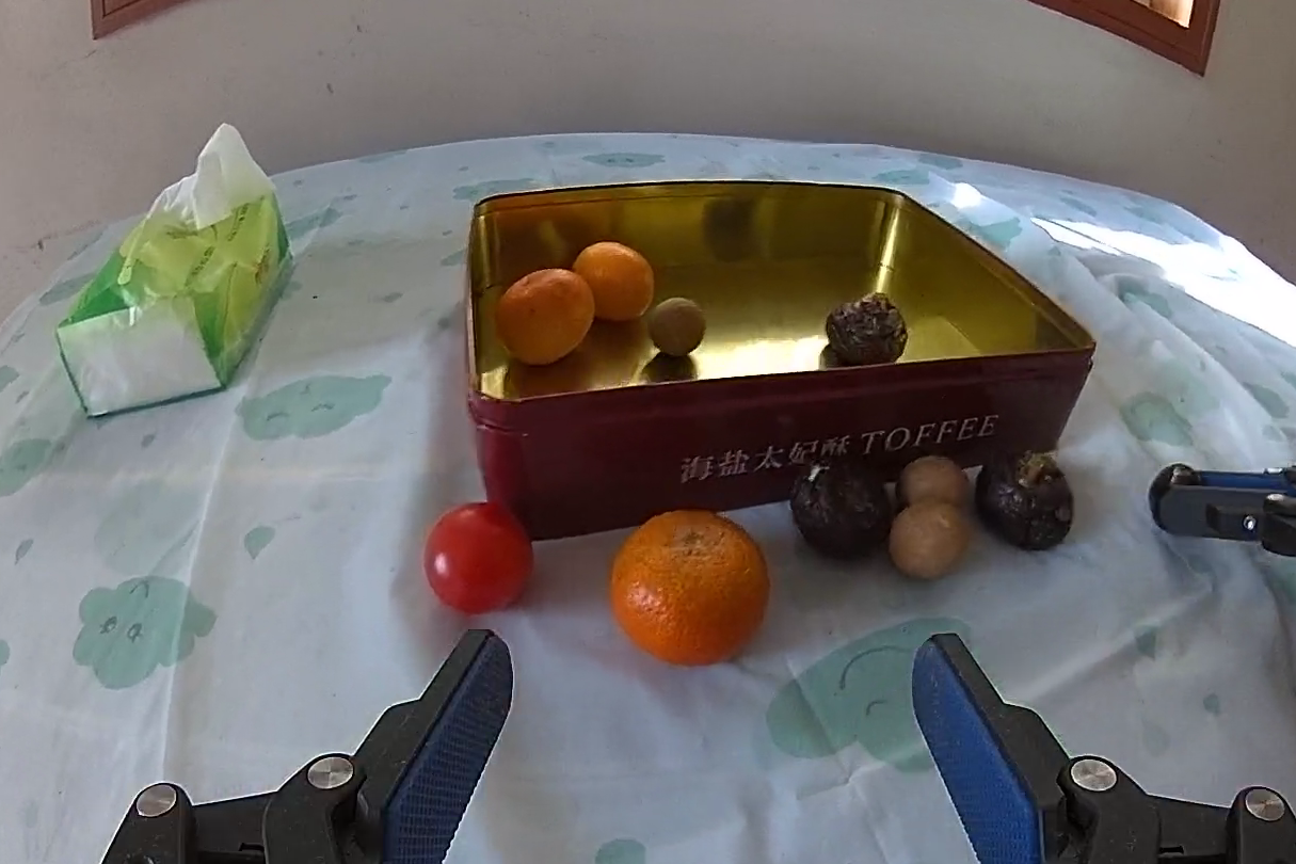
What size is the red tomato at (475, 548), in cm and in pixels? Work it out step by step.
Actual span ≈ 2.9 cm
Edges: (466, 504), (490, 612)
Span in pixels = √((490 - 466)² + (612 - 504)²) = 111 px
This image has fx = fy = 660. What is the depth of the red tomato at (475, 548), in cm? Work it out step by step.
Depth = focal length × actual span / span in pixels = 660 × 2.9 / 111 = 17.2 cm
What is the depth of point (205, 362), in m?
0.227
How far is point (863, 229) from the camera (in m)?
0.356
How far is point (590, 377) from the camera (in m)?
0.262
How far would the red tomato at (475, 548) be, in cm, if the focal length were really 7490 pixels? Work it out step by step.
Depth = focal length × actual span / span in pixels = 7490 × 2.9 / 111 = 195.7 cm
